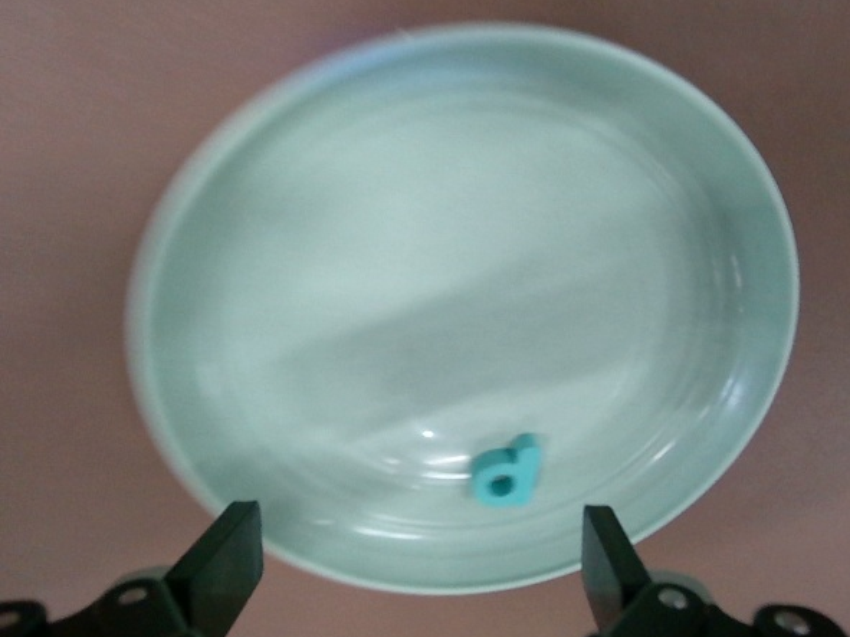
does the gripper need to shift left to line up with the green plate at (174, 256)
Yes
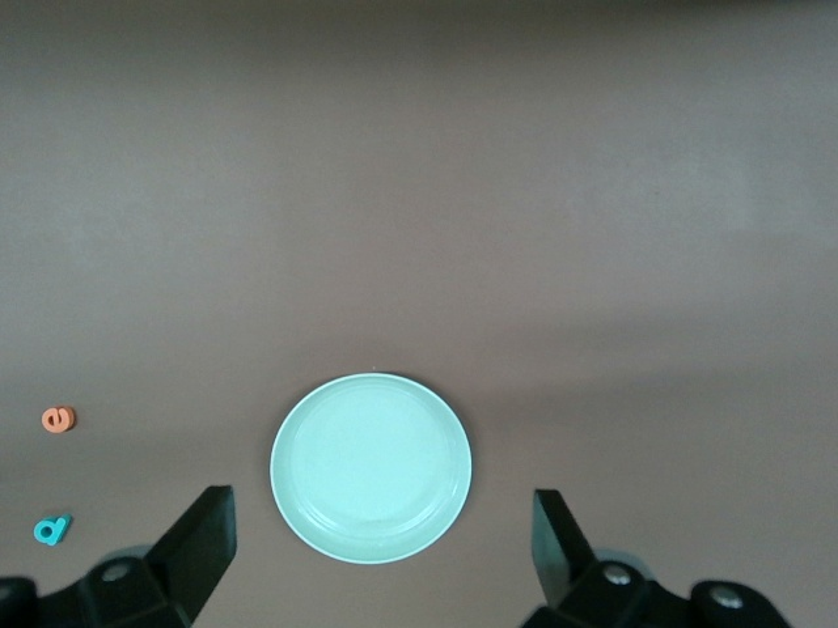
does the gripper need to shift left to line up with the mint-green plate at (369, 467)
Yes
